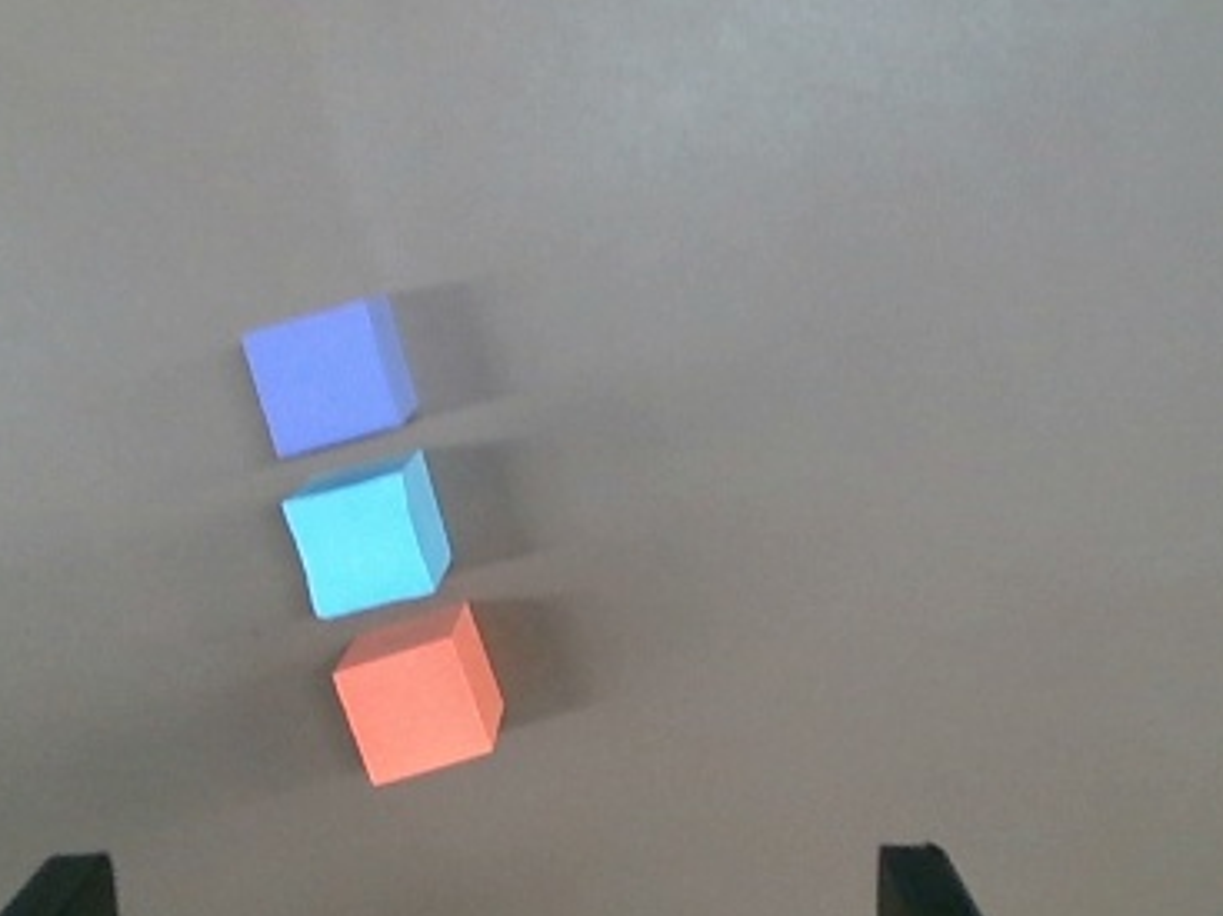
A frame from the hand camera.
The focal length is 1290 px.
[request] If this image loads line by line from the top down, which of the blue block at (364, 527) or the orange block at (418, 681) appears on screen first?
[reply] The blue block
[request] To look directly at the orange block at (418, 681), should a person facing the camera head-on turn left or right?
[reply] Right
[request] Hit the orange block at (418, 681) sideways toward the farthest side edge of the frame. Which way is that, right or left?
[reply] Right
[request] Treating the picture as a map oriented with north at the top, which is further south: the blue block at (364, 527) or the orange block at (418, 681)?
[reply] The orange block
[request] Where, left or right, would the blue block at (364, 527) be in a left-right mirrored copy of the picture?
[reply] Right
